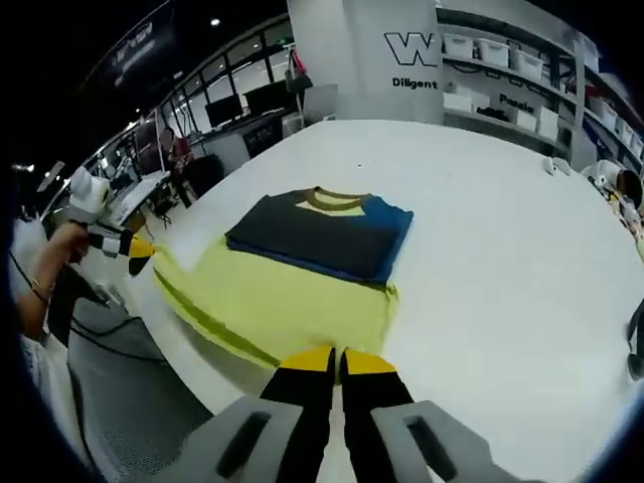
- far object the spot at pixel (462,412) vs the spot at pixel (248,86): The spot at pixel (248,86)
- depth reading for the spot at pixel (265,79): 266.7 cm
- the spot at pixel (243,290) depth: 28.1 cm
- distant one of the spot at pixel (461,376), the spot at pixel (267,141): The spot at pixel (267,141)
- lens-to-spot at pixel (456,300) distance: 23.3 cm
